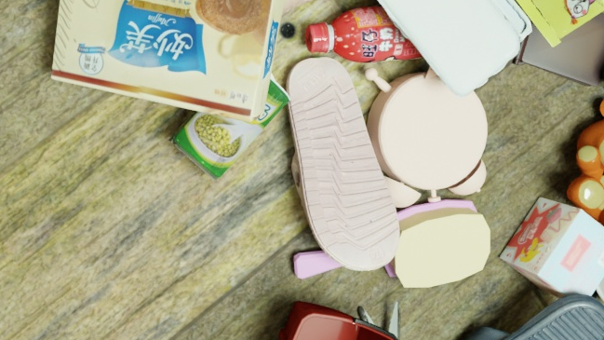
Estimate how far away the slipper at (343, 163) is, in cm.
93.6
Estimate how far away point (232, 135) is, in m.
0.859
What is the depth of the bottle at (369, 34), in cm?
93.0
